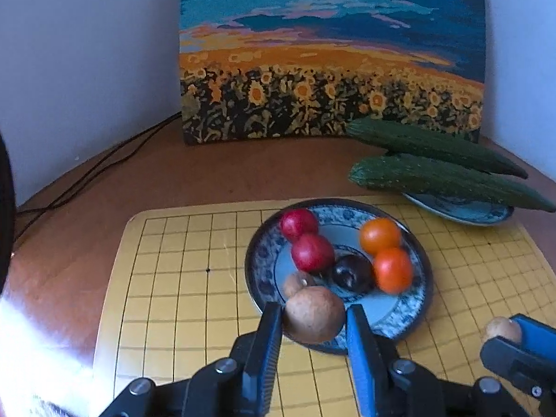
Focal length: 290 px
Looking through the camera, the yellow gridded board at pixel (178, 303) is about 20 centimetres away.
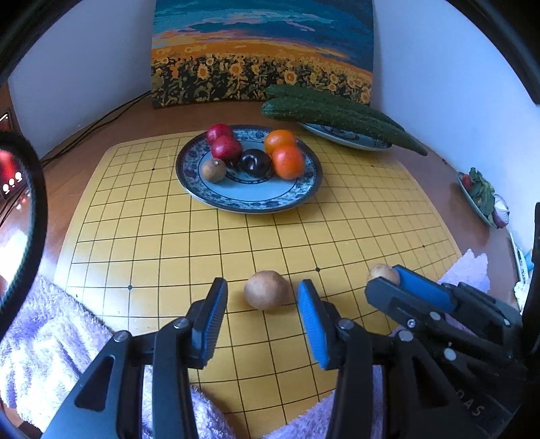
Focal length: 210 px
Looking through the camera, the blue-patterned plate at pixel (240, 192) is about 18 centimetres away.
